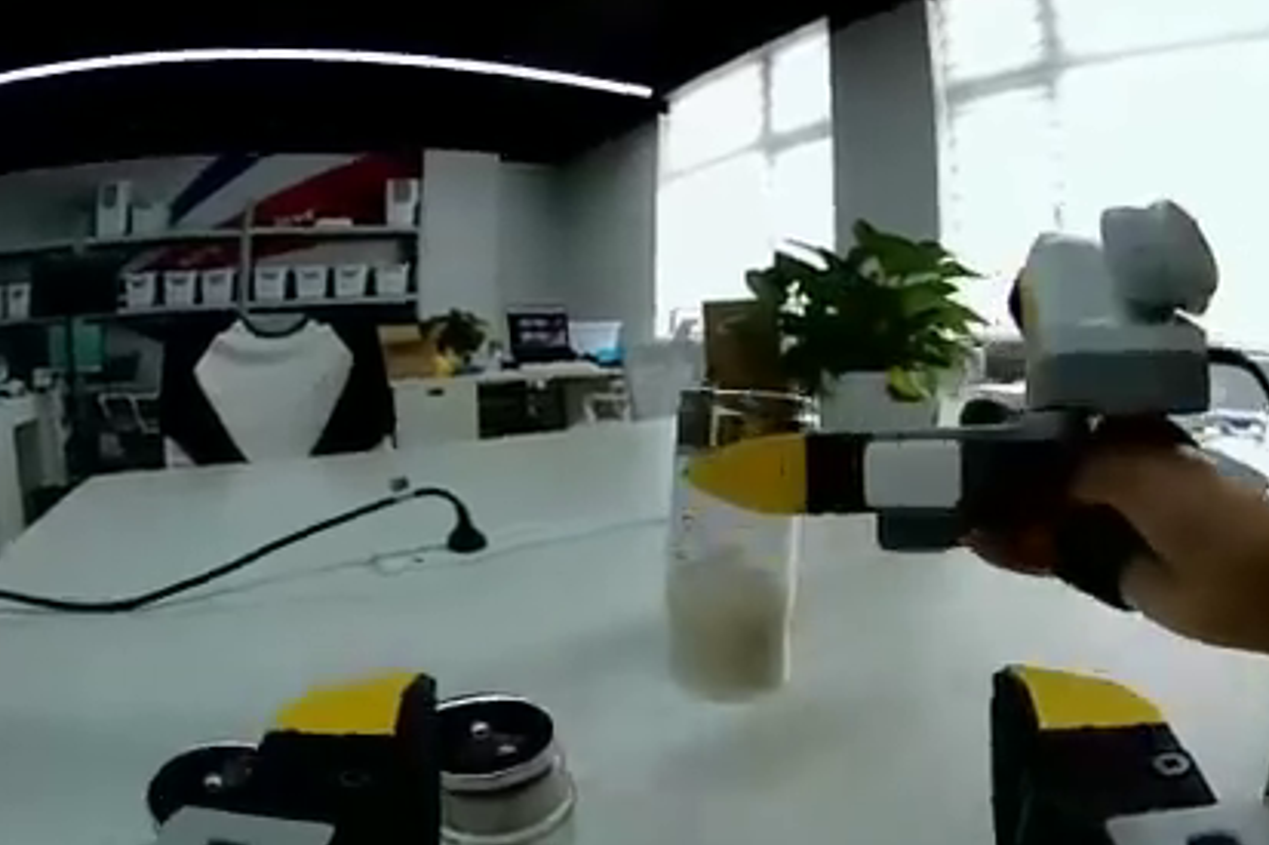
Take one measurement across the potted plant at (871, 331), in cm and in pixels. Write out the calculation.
Physical size ≈ 30.1 cm
Endpoints: (781, 366), (959, 298)
Size in the image = √((959 − 781)² + (366 − 298)²) = 191 px
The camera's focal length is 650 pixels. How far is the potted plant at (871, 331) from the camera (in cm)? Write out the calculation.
Distance = focal length × physical size ÷ size in the image = 650 × 30.1 ÷ 191 = 102.4 cm
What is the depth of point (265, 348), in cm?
98.1
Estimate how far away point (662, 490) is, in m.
0.788
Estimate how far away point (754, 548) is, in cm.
23.3
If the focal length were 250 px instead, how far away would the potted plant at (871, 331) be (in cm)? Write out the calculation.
Distance = focal length × physical size ÷ size in the image = 250 × 30.1 ÷ 191 = 39.4 cm
